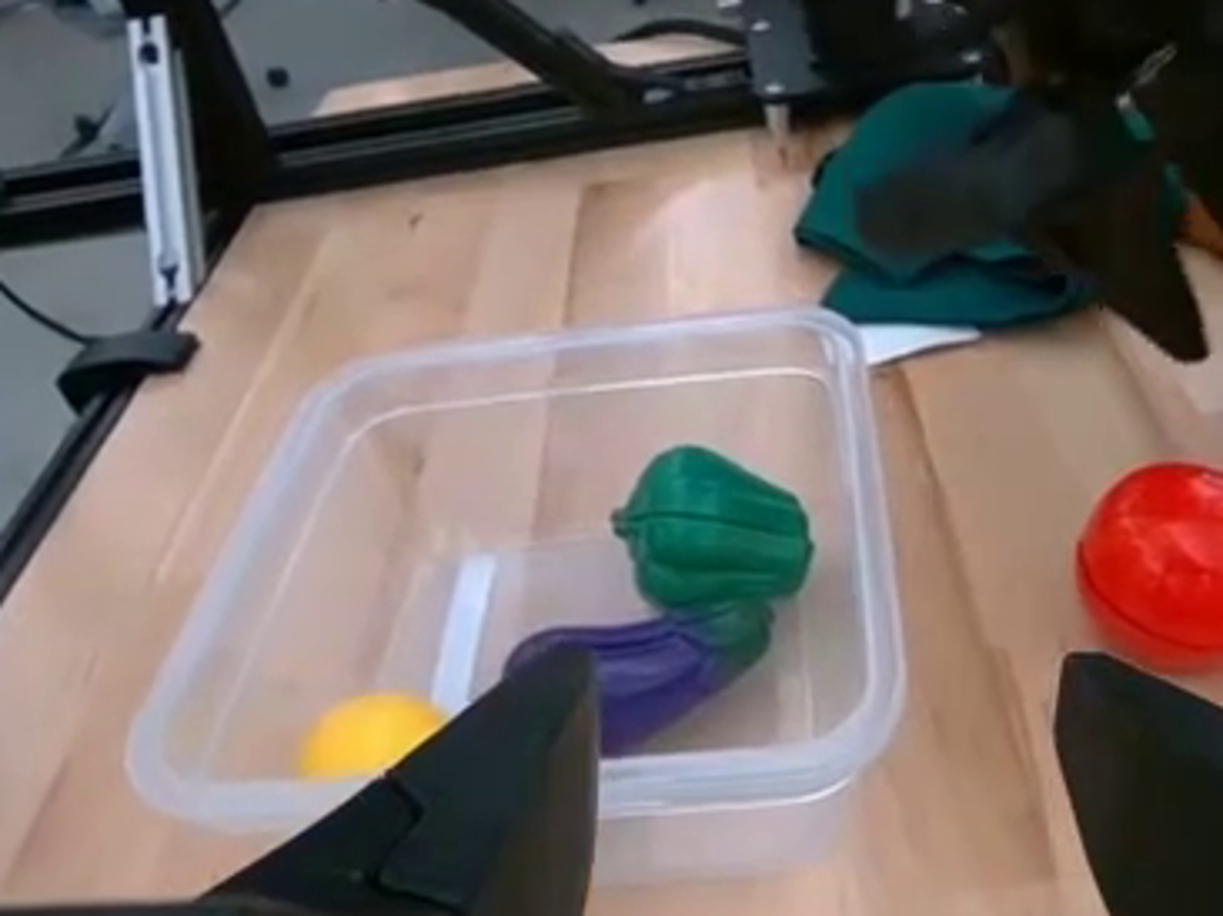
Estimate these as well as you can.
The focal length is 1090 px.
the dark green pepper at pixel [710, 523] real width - 5 cm
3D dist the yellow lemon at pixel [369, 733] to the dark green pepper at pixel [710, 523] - 10 cm
